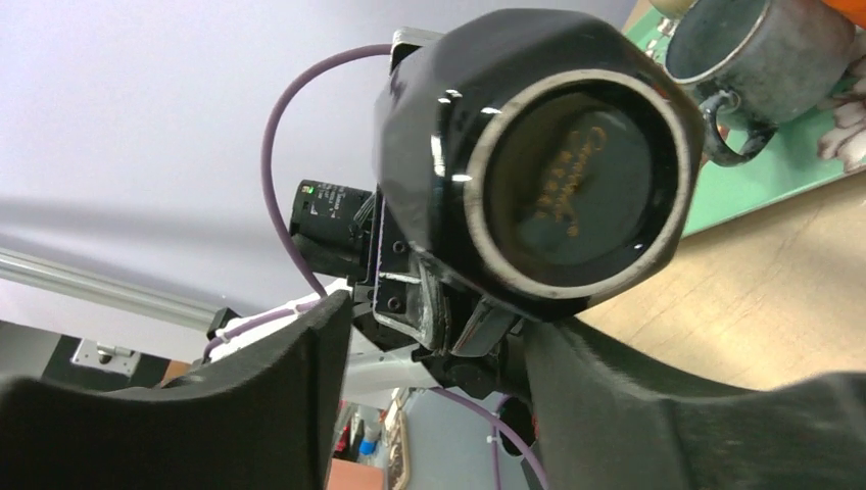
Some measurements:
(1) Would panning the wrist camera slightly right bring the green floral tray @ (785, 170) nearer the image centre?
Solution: yes
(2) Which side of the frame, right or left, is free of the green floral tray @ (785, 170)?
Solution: left
